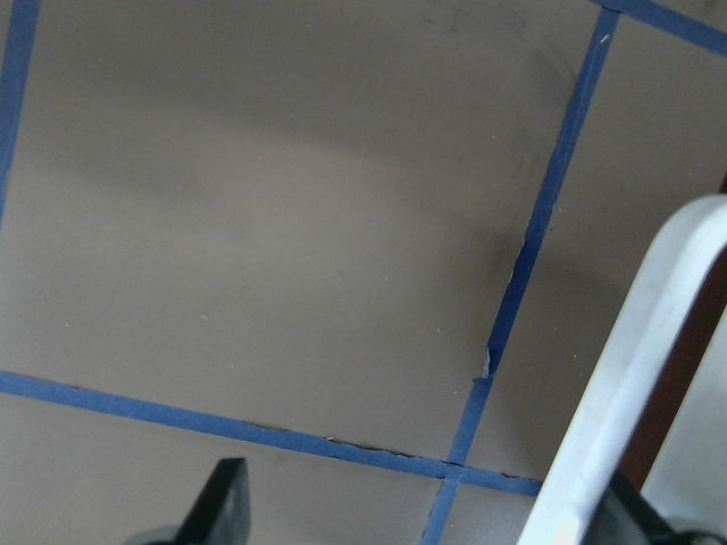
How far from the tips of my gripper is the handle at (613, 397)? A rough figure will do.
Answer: My estimate: 7 cm.
